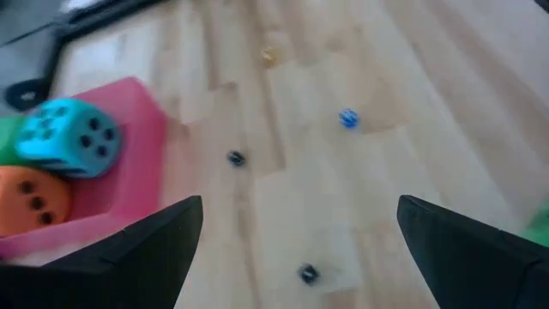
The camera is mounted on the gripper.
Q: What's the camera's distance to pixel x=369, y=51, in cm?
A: It's 34.8 cm away.
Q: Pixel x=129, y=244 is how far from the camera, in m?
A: That's 0.066 m.
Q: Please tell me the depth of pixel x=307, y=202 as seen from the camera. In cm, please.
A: About 28.4 cm from the camera.
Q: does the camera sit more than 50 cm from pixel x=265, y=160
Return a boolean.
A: false
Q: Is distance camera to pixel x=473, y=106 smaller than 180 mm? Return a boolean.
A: false
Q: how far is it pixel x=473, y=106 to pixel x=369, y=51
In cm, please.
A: That's roughly 13.5 cm.
